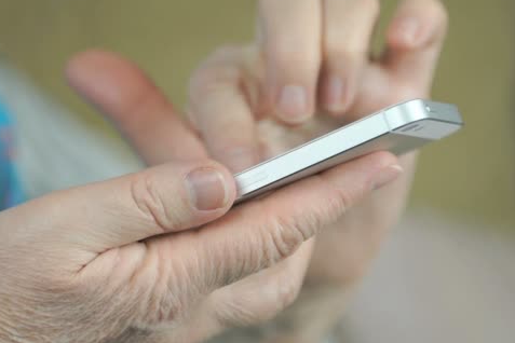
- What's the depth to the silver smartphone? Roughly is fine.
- 30 centimetres
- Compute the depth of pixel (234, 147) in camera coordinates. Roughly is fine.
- 40 centimetres
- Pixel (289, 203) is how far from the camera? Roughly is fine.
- 33 centimetres
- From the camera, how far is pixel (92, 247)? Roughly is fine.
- 30 centimetres
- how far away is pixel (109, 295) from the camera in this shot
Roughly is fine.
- 31 centimetres
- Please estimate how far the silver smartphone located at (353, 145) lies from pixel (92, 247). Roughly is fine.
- 9 centimetres
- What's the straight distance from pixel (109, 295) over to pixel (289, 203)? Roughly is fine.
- 7 centimetres
